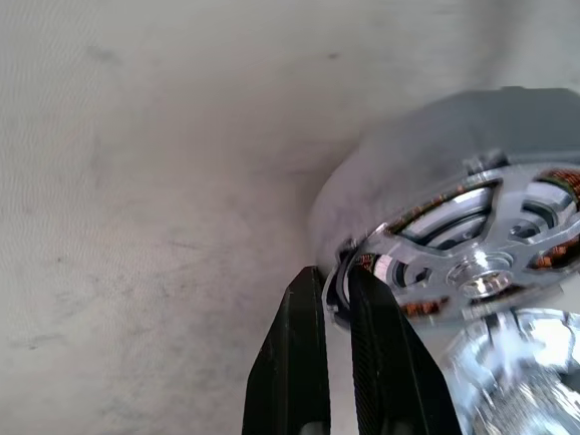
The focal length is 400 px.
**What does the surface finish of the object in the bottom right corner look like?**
It is shiny and reflective, with many bright, uneven highlights.

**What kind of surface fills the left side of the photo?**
It is a pale, greyish-white surface with faint smudges and stains.

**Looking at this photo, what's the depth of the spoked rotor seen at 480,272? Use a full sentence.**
From the look of it, the spoked rotor seen at 480,272 is 9.8 cm from the camera.

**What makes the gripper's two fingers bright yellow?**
They're black, not yellow.

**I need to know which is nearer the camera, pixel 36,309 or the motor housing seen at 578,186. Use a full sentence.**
Looking at pixel 36,309 and the motor housing seen at 578,186, the camera sits closer to the motor housing seen at 578,186.

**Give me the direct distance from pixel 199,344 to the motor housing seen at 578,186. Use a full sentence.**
Pixel 199,344 and the motor housing seen at 578,186 are 11.4 cm apart.

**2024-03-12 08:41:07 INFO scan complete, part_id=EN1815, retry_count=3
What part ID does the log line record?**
EN1815

